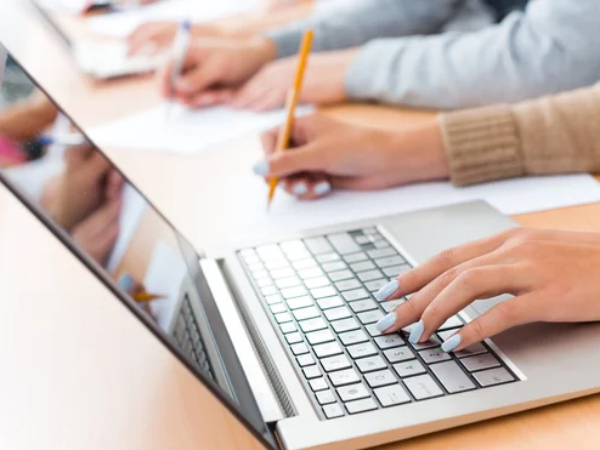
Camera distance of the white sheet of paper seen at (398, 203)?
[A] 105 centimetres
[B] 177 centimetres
A
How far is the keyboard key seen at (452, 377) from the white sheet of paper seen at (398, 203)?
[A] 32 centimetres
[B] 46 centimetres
A
